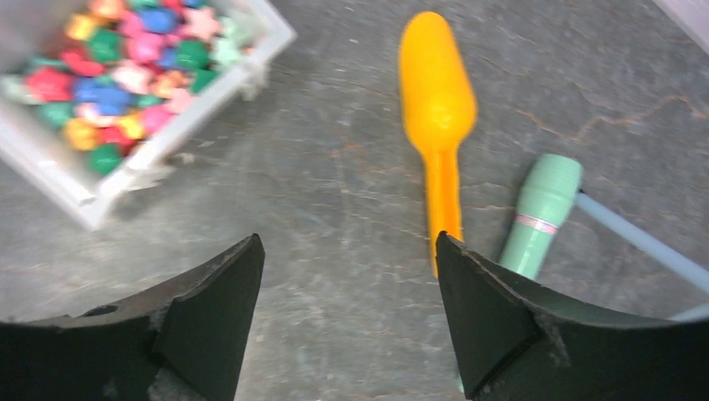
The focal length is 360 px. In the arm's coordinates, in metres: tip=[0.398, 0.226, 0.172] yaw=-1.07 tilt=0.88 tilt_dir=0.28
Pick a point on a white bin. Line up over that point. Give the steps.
White bin: pixel (38, 154)
Spot straight below the gripper: (303, 214)
Offset right in the image ~ -0.166 m
Offset up in the image ~ 0.043 m
Image right, in the arm's axes = (cos(yaw), sin(yaw)) = (cos(-1.07), sin(-1.07)) = (0.480, -0.877)
Image up, in the arm's axes = (-sin(yaw), cos(yaw)) = (0.877, 0.480)
Move = offset right * image right + offset up * image up = -0.166 * (0.480, -0.877) + 0.043 * (0.877, 0.480) = (-0.042, 0.166) m
Target = tip + move = (0.398, 0.226) + (-0.042, 0.166) = (0.356, 0.392) m
Length of the move = sqrt((-0.042)**2 + 0.166**2) = 0.171 m
Lined up to begin with (within 0.02 m)? 0.171 >= 0.02, so no
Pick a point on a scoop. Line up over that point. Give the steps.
Scoop: pixel (439, 106)
Spot straight below the gripper: (303, 214)
Offset right in the image ~ 0.103 m
Offset up in the image ~ 0.087 m
Image right, in the arm's axes = (cos(yaw), sin(yaw)) = (cos(-1.07), sin(-1.07)) = (0.480, -0.877)
Image up, in the arm's axes = (-sin(yaw), cos(yaw)) = (0.877, 0.480)
Move = offset right * image right + offset up * image up = 0.103 * (0.480, -0.877) + 0.087 * (0.877, 0.480) = (0.126, -0.049) m
Target = tip + move = (0.398, 0.226) + (0.126, -0.049) = (0.524, 0.177) m
Length of the move = sqrt(0.126**2 + (-0.049)**2) = 0.135 m
Lined up to begin with (within 0.02 m)? 0.135 >= 0.02, so no
